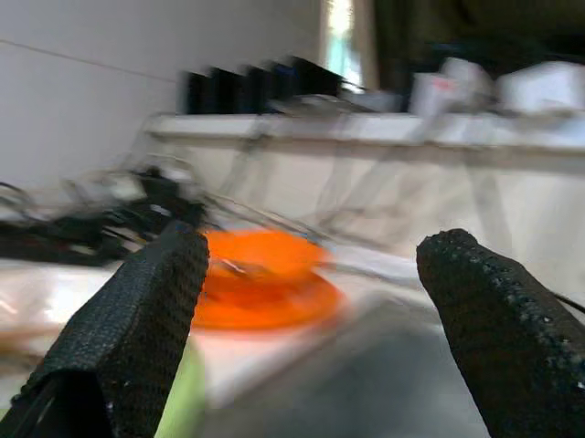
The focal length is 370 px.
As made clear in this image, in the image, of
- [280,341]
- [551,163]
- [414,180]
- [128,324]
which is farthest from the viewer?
[414,180]

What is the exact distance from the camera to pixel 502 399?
0.068 meters

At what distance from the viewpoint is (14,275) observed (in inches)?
11.22

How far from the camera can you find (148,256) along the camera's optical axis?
0.078 meters

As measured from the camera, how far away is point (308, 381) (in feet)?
0.985

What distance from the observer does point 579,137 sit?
1.250 feet

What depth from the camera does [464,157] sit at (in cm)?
47.5

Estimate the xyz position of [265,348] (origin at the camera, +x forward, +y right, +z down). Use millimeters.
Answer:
(333, -23, 120)

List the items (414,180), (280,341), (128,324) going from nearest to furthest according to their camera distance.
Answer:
(128,324) → (280,341) → (414,180)

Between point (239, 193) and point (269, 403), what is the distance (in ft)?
1.682

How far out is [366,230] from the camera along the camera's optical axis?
1.863 ft

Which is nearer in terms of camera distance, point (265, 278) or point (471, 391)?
point (471, 391)

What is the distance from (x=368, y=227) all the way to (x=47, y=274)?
41.7 cm

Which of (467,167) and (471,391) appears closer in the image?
(471,391)

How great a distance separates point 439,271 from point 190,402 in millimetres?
198

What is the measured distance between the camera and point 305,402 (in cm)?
29.7

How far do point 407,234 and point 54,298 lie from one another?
0.431 m

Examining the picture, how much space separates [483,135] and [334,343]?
29.7 cm

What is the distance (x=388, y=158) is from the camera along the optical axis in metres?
0.535

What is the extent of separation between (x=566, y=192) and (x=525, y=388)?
1.473 ft

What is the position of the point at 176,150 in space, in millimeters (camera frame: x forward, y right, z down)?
(846, -263, -153)

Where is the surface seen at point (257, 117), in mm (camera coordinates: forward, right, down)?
(658, -61, -177)

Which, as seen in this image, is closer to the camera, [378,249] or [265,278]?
[265,278]
